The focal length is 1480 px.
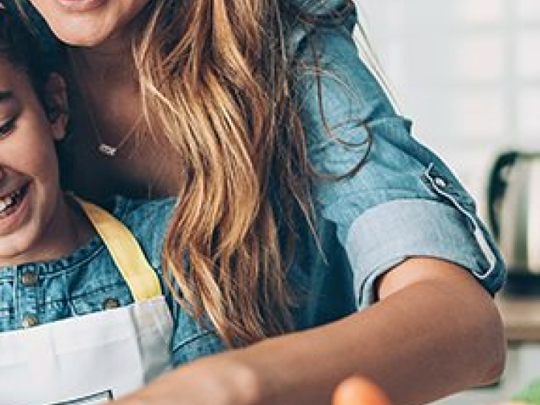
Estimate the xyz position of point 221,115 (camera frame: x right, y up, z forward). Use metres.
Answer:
(-0.05, 0.09, 1.52)

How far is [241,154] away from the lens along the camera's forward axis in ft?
4.96

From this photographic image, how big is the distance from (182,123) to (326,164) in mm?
161

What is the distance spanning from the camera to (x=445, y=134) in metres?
3.48

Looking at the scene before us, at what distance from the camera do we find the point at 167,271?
5.11 feet

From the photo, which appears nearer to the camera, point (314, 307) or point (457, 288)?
point (457, 288)

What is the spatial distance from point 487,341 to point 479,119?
2.15 m

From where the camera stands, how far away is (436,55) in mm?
3476

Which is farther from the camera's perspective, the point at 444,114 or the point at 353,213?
the point at 444,114

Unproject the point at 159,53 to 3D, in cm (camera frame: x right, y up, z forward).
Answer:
(-12, 16, 156)

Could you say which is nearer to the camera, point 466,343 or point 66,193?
point 466,343

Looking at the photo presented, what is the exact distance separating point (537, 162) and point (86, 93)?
1627mm

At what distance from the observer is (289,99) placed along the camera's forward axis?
1.53 m

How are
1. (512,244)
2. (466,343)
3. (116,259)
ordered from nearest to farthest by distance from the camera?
(466,343) < (116,259) < (512,244)

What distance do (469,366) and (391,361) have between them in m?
0.11

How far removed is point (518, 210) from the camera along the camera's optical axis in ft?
10.2

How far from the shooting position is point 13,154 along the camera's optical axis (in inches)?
59.6

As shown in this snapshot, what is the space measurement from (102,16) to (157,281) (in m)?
0.29

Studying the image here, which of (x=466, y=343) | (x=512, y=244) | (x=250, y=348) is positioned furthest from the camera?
(x=512, y=244)

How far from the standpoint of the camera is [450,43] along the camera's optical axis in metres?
3.46

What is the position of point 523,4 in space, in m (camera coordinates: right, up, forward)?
(0.57, 0.45, 3.37)

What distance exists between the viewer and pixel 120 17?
150cm

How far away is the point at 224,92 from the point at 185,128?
0.19ft
